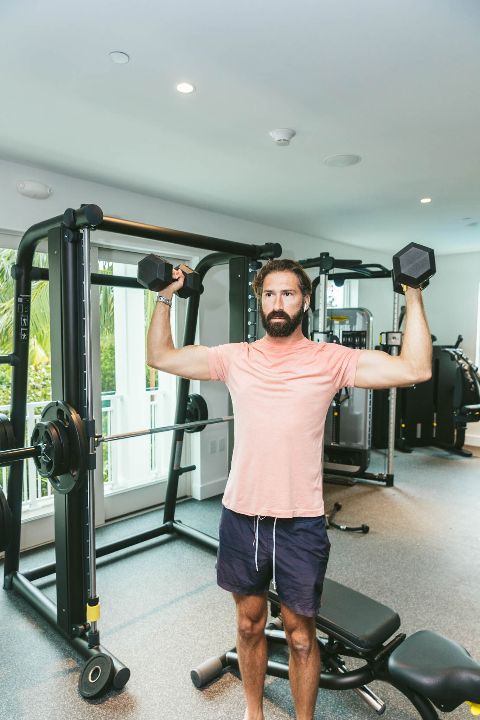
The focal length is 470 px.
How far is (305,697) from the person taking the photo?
58.2 inches

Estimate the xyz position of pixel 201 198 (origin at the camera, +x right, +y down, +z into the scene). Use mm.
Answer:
(-288, -1202, 3502)

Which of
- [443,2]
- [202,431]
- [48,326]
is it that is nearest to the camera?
[443,2]

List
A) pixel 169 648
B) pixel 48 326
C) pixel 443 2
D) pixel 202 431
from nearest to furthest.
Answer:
1. pixel 443 2
2. pixel 169 648
3. pixel 48 326
4. pixel 202 431

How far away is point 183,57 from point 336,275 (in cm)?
226

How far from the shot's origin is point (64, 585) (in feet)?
6.36

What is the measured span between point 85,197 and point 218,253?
1.14 m

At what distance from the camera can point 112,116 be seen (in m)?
2.11

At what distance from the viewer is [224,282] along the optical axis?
13.2 feet

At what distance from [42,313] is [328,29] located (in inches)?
94.0

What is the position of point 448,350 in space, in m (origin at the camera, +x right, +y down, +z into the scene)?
(2.47, -0.11, 5.57)

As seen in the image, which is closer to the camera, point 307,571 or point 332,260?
point 307,571

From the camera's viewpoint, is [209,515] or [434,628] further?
[209,515]

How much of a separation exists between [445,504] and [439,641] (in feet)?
8.92

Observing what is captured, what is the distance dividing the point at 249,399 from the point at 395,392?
3125 mm

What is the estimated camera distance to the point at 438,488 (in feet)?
14.1

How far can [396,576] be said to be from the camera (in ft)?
8.96

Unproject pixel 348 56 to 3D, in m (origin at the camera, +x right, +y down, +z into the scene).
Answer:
(0.38, -1.07, 1.65)

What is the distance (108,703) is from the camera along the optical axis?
1.77 metres

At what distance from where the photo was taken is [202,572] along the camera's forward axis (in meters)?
2.77

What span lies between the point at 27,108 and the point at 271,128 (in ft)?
3.61

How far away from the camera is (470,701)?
1175 millimetres
